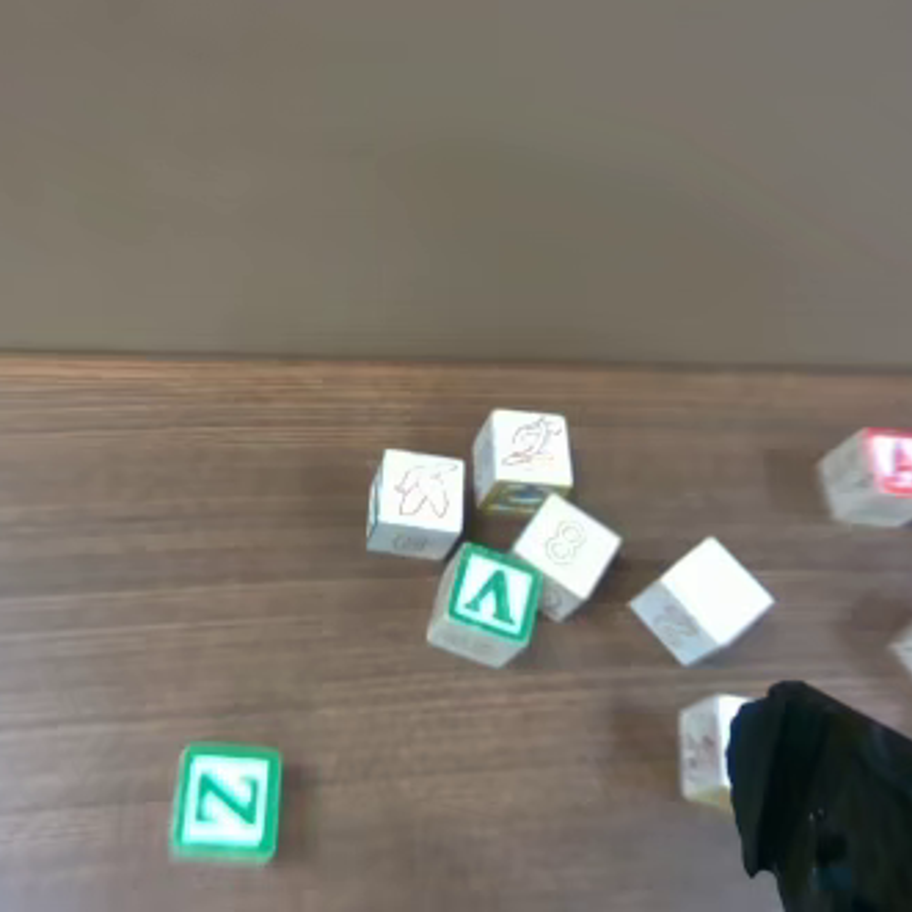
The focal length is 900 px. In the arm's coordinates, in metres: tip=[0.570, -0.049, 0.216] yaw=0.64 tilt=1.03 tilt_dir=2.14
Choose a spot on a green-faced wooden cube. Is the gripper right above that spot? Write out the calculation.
Green-faced wooden cube: at (227, 783)
Spot straight below the gripper: (244, 898)
Gap right in the image ≈ -0.007 m
Gap up in the image ≈ 0.029 m
Image right, in the arm's axes = (cos(yaw), sin(yaw)) = (cos(0.64), sin(0.64)) = (0.802, 0.597)
Image up, in the arm's axes = (-sin(yaw), cos(yaw)) = (-0.597, 0.802)
Move = gap right × image right + gap up × image up = -0.007 × (0.802, 0.597) + 0.029 × (-0.597, 0.802) = (-0.023, 0.019) m
New position = tip + move = (0.570, -0.049) + (-0.023, 0.019) = (0.547, -0.030) m
Length of the move = √((-0.023)² + 0.019²) = 0.030 m
Lined up (within 0.02 m)? 0.030 ≥ 0.02, so no
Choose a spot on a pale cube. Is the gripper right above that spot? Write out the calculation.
Pale cube: at (563, 544)
Spot straight below the gripper: (244, 898)
Gap right in the image ≈ 0.110 m
Gap up in the image ≈ 0.114 m
Image right, in the arm's axes = (cos(yaw), sin(yaw)) = (cos(0.64), sin(0.64)) = (0.802, 0.597)
Image up, in the arm's axes = (-sin(yaw), cos(yaw)) = (-0.597, 0.802)
Move = gap right × image right + gap up × image up = 0.110 × (0.802, 0.597) + 0.114 × (-0.597, 0.802) = (0.020, 0.157) m
New position = tip + move = (0.570, -0.049) + (0.020, 0.157) = (0.590, 0.108) m
Length of the move = √(0.020² + 0.157²) = 0.158 m
Lined up (within 0.02 m)? 0.158 ≥ 0.02, so no
